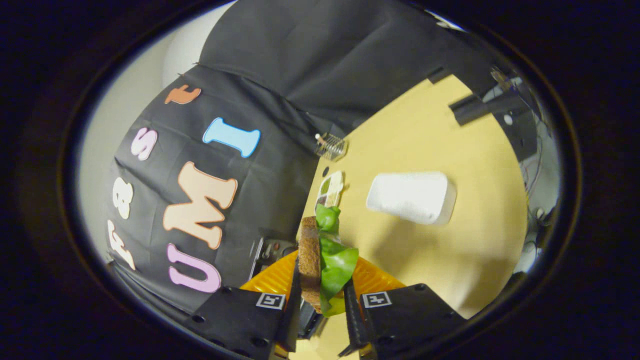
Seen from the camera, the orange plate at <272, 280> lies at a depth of 85 mm.
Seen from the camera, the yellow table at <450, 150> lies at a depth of 214 mm.
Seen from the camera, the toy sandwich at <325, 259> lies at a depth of 101 mm.
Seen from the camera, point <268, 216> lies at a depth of 715 mm.
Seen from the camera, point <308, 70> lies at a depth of 644 mm.
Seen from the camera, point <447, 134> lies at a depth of 226 mm.
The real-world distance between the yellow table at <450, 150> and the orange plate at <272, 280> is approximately 315 mm.
